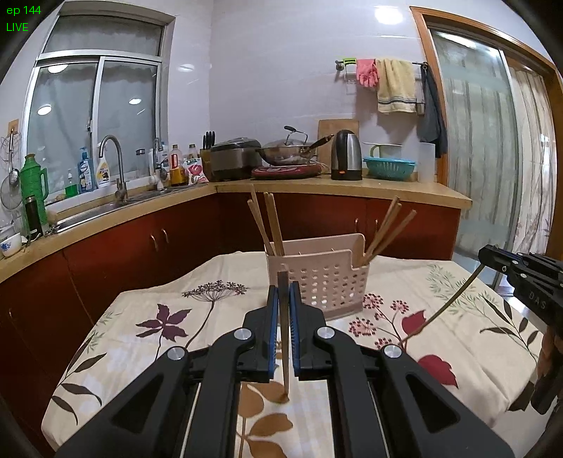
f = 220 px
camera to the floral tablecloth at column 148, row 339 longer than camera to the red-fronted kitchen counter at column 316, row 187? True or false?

false

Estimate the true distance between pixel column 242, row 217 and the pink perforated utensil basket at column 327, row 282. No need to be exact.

Roughly 30 inches in a straight line.

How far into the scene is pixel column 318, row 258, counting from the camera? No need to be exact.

Roughly 13 inches.

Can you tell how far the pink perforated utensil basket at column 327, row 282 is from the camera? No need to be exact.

The camera is 14 inches from the pink perforated utensil basket at column 327, row 282.

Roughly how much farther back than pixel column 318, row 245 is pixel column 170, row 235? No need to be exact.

Around 17 inches, I think.

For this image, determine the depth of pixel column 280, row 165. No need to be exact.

42 inches or so.

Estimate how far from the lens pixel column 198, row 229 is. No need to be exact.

About 38 inches.

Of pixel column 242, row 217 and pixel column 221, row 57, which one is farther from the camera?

Pixel column 221, row 57, I'd say.

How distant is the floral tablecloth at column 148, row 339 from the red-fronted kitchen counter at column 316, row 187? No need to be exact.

My estimate is 29 inches.

